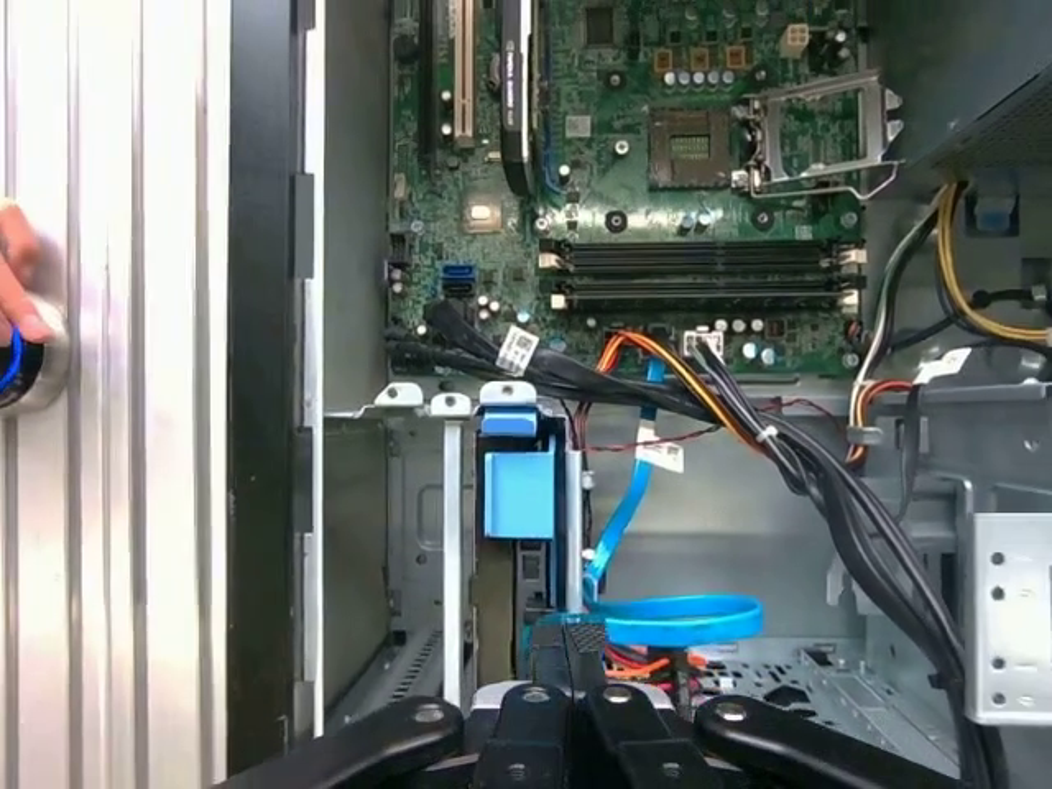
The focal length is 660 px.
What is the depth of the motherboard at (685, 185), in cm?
33.1
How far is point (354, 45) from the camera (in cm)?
29.3
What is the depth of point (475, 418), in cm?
20.6
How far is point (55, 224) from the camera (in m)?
0.38
